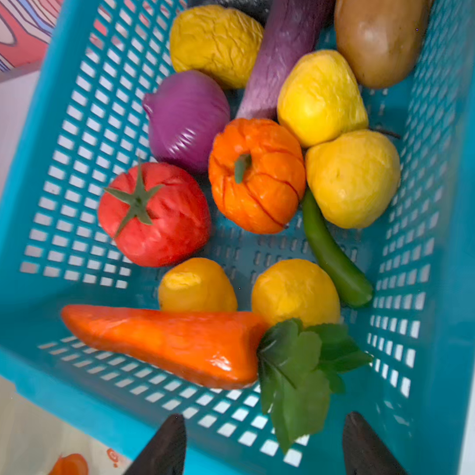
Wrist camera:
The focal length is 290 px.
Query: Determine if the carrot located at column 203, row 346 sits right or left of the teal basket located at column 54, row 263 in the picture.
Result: Right.
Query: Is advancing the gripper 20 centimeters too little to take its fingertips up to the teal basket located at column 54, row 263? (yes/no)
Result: No.
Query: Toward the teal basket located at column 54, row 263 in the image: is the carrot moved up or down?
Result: Up.
